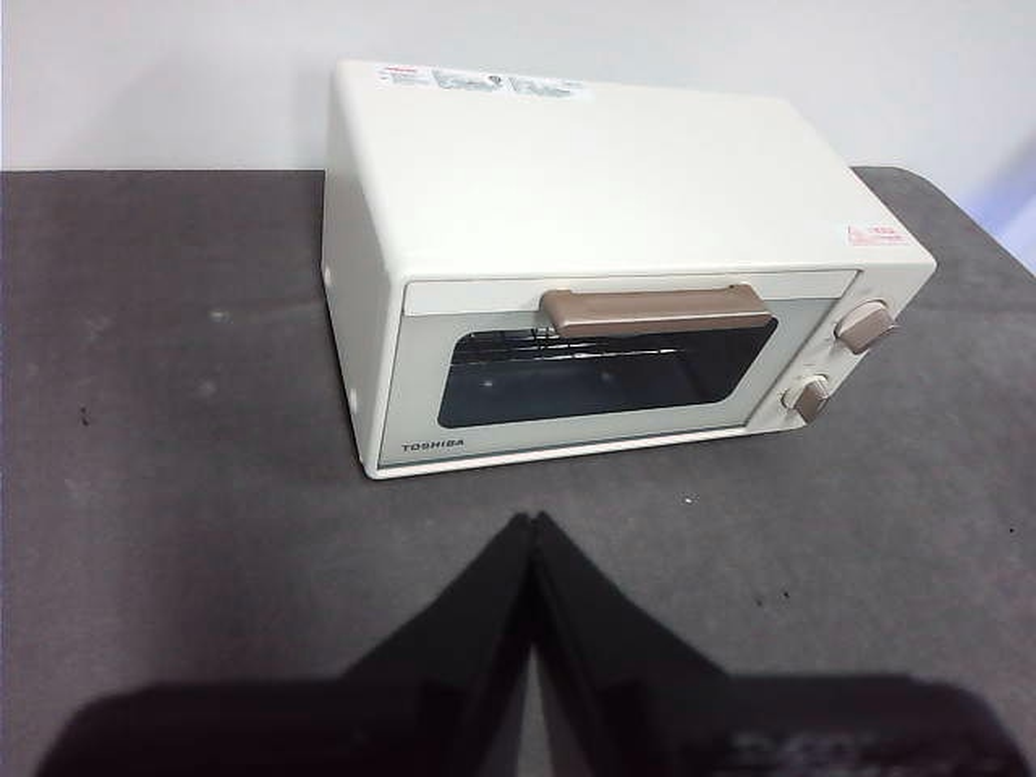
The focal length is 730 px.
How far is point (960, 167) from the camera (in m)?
1.101
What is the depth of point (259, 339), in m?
0.569
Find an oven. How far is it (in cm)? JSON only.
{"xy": [599, 275], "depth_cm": 39.1}
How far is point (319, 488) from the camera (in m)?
0.496
